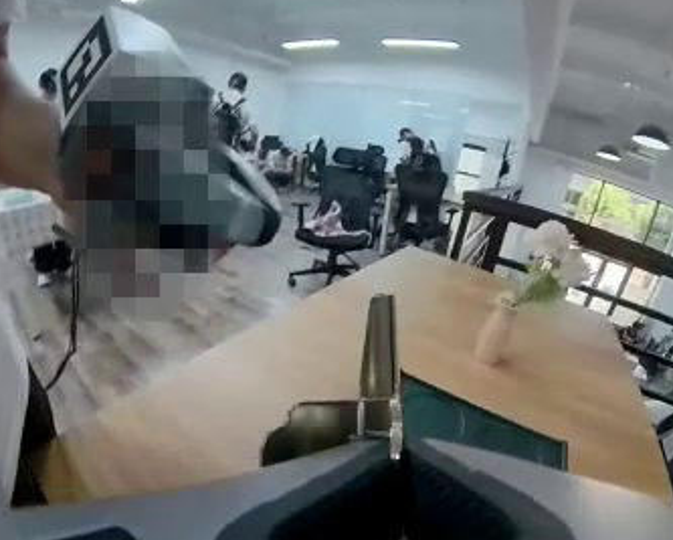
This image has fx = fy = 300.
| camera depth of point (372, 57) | 509 centimeters. |
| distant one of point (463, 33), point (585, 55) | Point (463, 33). |
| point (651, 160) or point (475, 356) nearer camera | Point (475, 356). |
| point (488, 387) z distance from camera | 47 centimeters. |
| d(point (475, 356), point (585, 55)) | 511 centimeters. |
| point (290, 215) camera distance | 417 centimeters. |
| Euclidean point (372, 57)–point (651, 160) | 539 centimeters. |
